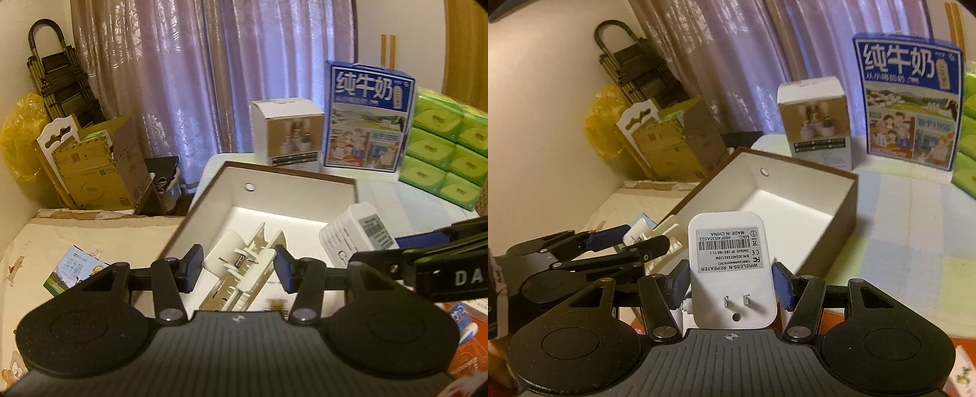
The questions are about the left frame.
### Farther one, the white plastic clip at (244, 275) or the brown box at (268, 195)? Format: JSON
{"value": "brown box"}

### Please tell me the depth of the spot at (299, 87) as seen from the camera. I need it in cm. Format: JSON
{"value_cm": 125.6}

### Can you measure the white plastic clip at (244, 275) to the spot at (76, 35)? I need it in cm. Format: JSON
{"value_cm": 197.6}

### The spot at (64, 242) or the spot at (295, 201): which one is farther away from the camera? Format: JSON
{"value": "spot at (64, 242)"}

